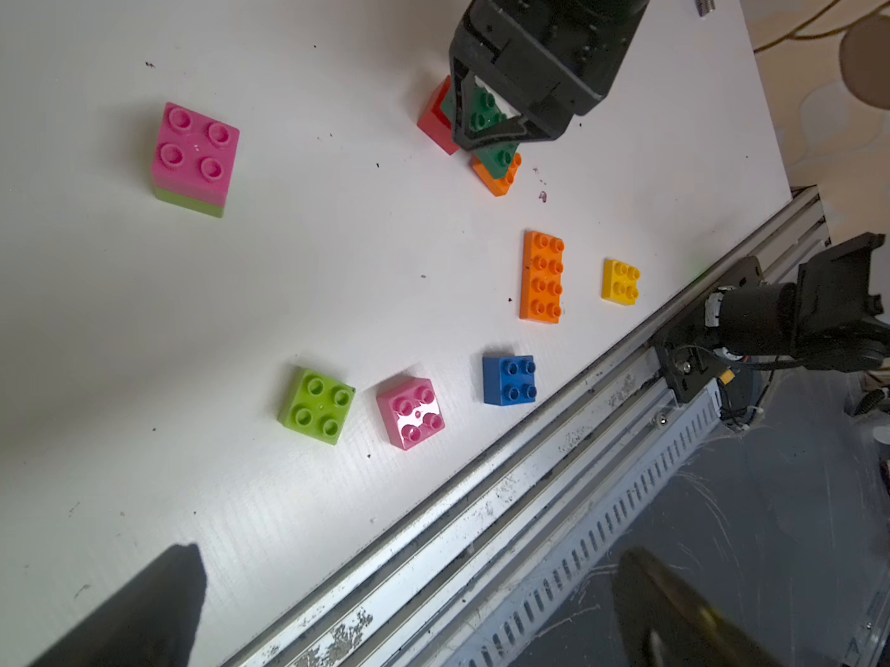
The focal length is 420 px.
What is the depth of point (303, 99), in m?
0.252
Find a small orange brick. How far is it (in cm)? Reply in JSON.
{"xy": [543, 248], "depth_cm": 32.1}
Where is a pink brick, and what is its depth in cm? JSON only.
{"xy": [197, 141], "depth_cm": 19.2}
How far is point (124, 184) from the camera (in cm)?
21.1
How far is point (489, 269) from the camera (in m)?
0.309
